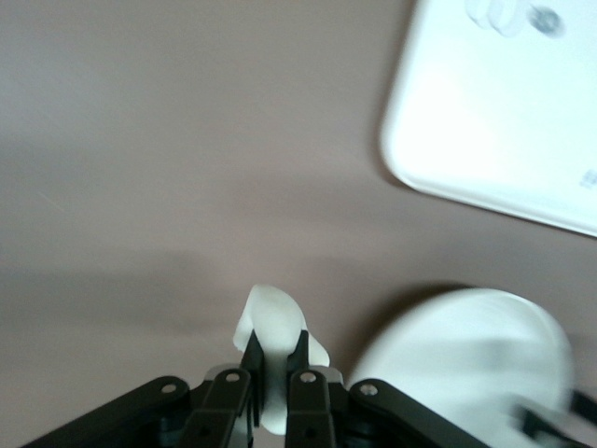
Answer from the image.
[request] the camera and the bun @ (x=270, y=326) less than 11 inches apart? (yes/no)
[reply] yes
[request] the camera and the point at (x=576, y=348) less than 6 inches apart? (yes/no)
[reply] no
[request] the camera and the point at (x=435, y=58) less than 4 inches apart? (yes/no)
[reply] no
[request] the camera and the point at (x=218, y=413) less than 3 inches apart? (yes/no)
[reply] no
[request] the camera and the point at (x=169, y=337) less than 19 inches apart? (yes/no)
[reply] yes
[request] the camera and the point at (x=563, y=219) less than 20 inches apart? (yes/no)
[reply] yes
